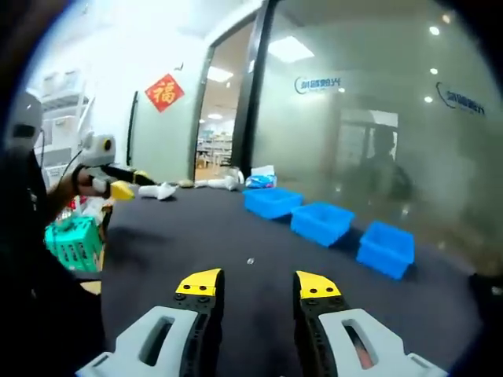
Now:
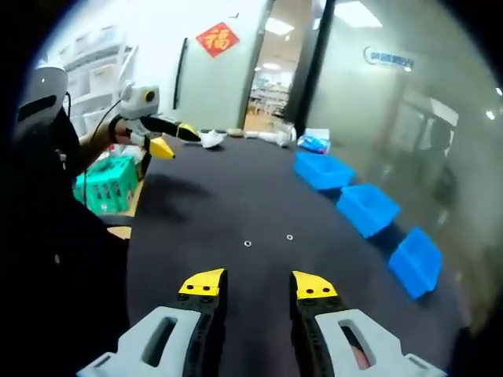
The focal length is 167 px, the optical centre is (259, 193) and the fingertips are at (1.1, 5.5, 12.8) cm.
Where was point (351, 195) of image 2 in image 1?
[303, 214]
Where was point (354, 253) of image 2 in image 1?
[318, 261]
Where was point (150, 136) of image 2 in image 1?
[110, 180]
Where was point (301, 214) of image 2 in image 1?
[258, 241]
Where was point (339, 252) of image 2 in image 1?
[303, 264]
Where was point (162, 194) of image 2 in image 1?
[125, 243]
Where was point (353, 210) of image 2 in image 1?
[308, 227]
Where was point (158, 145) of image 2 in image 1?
[118, 187]
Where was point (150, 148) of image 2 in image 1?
[111, 192]
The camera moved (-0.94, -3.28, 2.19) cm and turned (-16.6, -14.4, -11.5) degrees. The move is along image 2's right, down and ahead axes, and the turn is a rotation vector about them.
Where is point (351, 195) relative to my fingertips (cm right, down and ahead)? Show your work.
In image 1: (303, 214)
Lens distortion: significant, but it mostly cancels in the depth
With the camera's turn undone = (303, 214) rotated by (16.6, 14.4, 11.5) degrees = (351, 179)
Disparity in y = 179 - 195 = -16 px
Pixels from centre = 179 - 193 = -14 px
Depth = (focal length * move down - pixels from centre * move ahead) / disparity = (167 * (-3.28) - (-14) * 2.19) / (-16) = (-547.76 - (-30.66)) / (-16) = -517.1 / (-16) = 32.3 cm
Right of the camera ≈ 20.0 cm
Down from the camera ≈ 0.5 cm
From the fingertips = (right, down, depth) - fingertips = (20.0, 0.5, 32.3) - (1.1, 5.5, 12.8) = (18.9, -5.0, 19.5) cm
Between the fingers? no
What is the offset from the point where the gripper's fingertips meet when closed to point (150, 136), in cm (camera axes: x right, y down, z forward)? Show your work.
In image 1: (110, 180)
Lens distortion: too large to triangulate
Depth by eye ≈ 20.4 cm
Right of the camera ≈ -16.7 cm
Down from the camera ≈ -8.8 cm
From the fingertips = (right, down, depth) - fingertips = (-16.7, -8.8, 20.4) - (1.1, 5.5, 12.8) = (-17.8, -14.3, 7.6) cm
Between the fingers? no
